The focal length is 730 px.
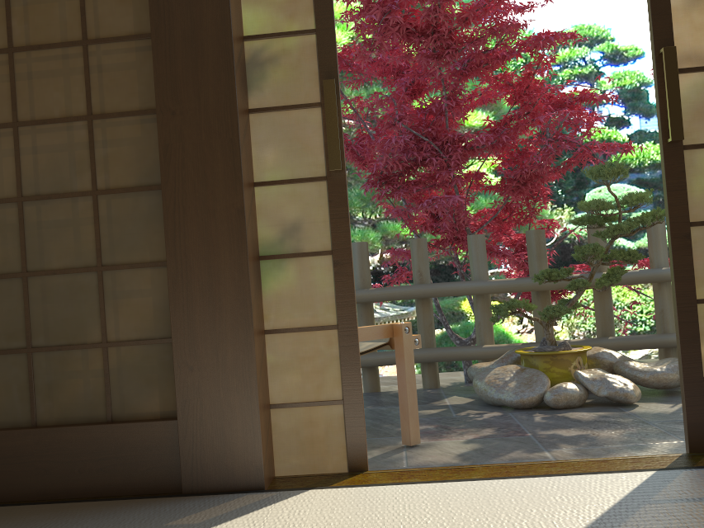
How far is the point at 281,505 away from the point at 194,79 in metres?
1.31

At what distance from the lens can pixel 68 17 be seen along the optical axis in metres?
2.41

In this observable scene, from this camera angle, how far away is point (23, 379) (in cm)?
238

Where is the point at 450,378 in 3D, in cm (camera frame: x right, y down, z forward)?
(83, 97, 620)

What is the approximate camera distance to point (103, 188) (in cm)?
239

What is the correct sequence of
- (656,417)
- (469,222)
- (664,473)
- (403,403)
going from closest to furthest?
(664,473) < (403,403) < (656,417) < (469,222)

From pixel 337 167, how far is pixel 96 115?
0.81 metres

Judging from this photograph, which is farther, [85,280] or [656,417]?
[656,417]

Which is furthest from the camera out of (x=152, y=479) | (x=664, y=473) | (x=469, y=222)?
(x=469, y=222)

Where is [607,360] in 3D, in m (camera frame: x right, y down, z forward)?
(1.52, 0.58, 4.38)

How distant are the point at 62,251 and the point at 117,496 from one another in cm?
81

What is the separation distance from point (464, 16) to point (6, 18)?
3200 millimetres

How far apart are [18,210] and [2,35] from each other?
0.59 metres

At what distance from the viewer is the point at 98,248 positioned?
2.38 metres

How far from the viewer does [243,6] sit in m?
2.50

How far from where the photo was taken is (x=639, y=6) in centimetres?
844

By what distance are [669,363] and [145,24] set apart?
3253mm

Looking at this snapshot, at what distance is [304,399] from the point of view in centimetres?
244

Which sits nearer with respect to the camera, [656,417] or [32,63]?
[32,63]

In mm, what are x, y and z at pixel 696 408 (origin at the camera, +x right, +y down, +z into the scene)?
(1103, 464, 2362)

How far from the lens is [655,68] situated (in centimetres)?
241

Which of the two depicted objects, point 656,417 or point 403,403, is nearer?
point 403,403

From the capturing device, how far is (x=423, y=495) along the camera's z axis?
2048 millimetres
